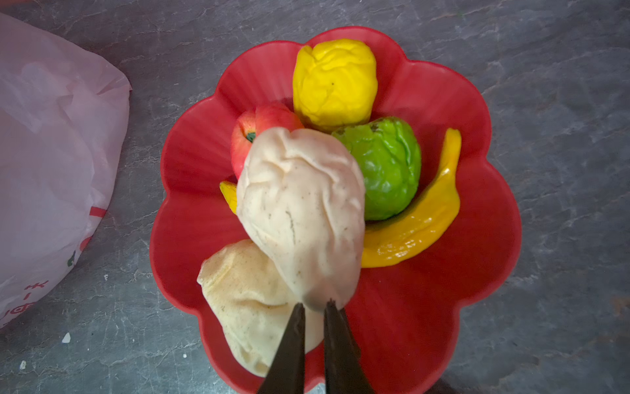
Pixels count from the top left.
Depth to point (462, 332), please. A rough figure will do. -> Approximately 16 centimeters.
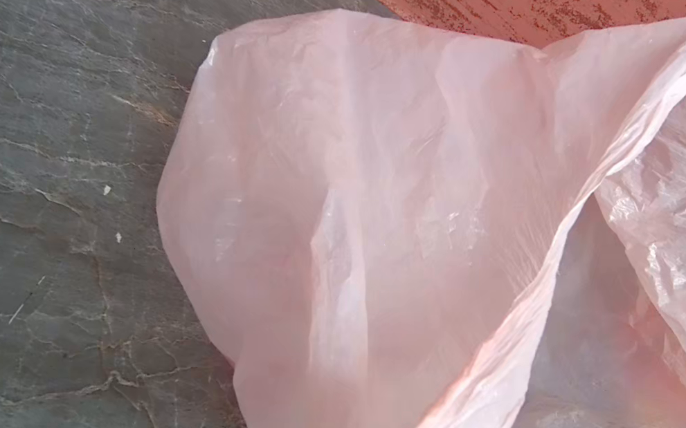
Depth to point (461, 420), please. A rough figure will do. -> Approximately 11 centimeters.
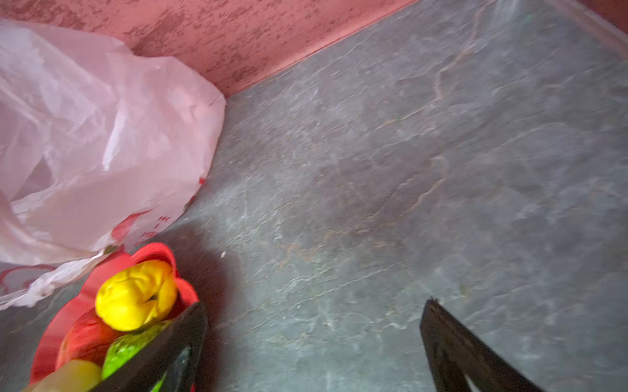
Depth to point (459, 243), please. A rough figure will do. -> Approximately 20 centimeters.
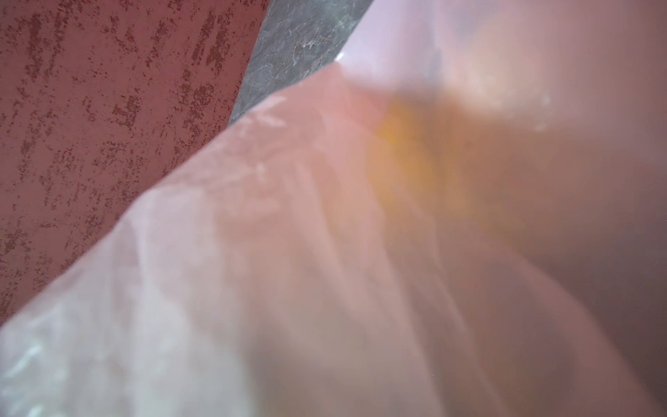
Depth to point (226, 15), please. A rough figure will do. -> Approximately 38 centimeters.
